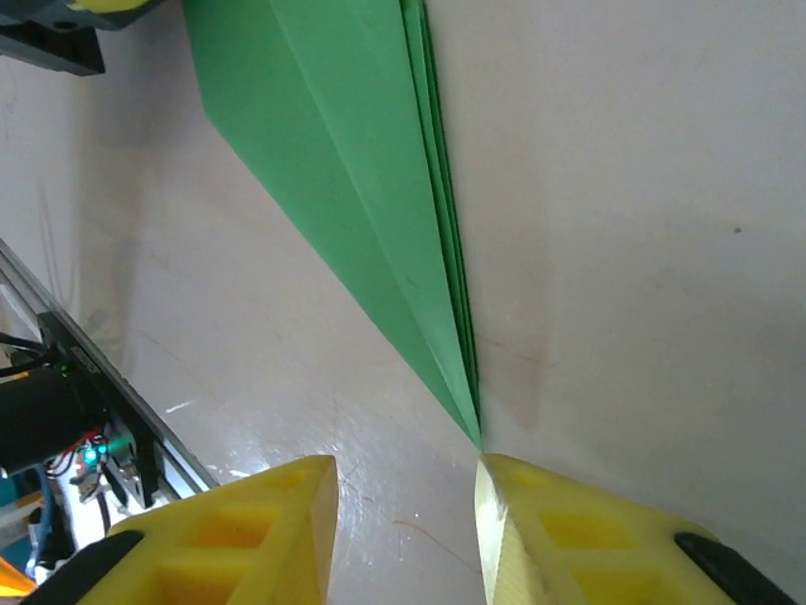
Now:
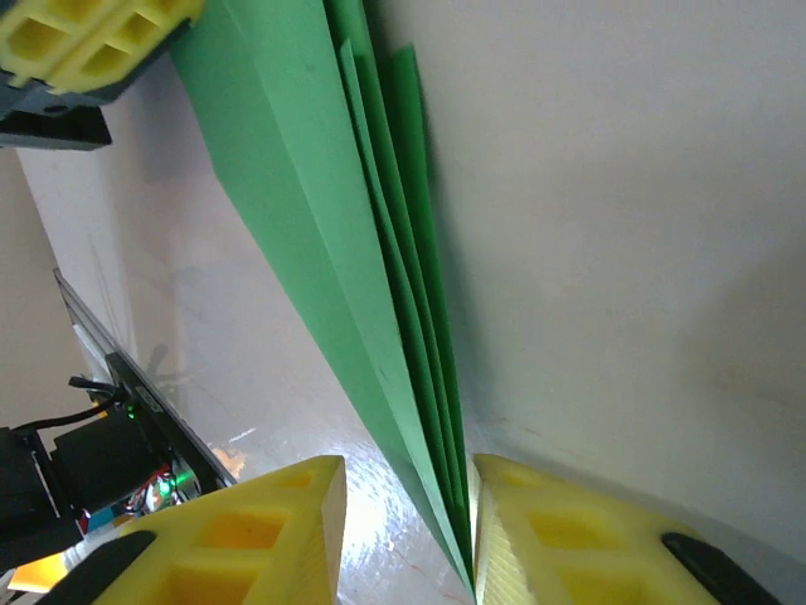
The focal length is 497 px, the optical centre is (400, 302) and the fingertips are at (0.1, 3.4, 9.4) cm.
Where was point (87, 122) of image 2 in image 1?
[85, 48]
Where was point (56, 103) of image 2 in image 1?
[68, 19]
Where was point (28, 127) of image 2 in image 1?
[33, 38]
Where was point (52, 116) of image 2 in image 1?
[57, 32]
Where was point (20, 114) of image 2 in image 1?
[32, 23]
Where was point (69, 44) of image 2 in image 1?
out of view
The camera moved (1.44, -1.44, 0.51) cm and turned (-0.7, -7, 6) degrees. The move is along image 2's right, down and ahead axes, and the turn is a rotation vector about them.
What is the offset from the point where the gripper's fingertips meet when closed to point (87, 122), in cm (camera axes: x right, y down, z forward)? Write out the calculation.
Same point in image 1: (85, 48)
Lens distortion: small
With the camera's turn undone = (85, 48) rotated by (0.7, 7, -6) degrees = (140, 87)
Parallax in x = 140 - 87 = 53 px
Pixels from centre = 140 - 400 = -260 px
Depth = (focal length * move right - pixels from centre * move ahead) / parallax = (497 * 1.44 - (-260) * 0.51) / 53 = (715.68 - (-132.6)) / 53 = 848.28 / 53 = 16.0 cm
Right of the camera ≈ -10.2 cm
Down from the camera ≈ -5.9 cm
From the fingertips = (right, down, depth) - fingertips = (-10.2, -5.9, 16.0) - (0.1, 3.4, 9.4) = (-10.3, -9.3, 6.6) cm
Between the fingers? no
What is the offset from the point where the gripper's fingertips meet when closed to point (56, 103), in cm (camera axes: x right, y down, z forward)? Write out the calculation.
Same point in image 1: (68, 19)
Lens distortion: small
With the camera's turn undone = (68, 19) rotated by (0.7, 7, -6) degrees = (122, 63)
Parallax in x = 122 - 56 = 66 px
Pixels from centre = 122 - 400 = -278 px
Depth = (focal length * move right - pixels from centre * move ahead) / parallax = (497 * 1.44 - (-278) * 0.51) / 66 = (715.68 - (-141.78)) / 66 = 857.46 / 66 = 13.0 cm
Right of the camera = (x - centre x) * depth / focal length = (56 - 400) * 13.0 / 497 = -9.0 cm
Down from the camera = (y - centre y) * depth / focal length = (103 - 302) * 13.0 / 497 = -5.2 cm
From the fingertips = (right, down, depth) - fingertips = (-9.0, -5.2, 13.0) - (0.1, 3.4, 9.4) = (-9.1, -8.6, 3.6) cm
Between the fingers? no
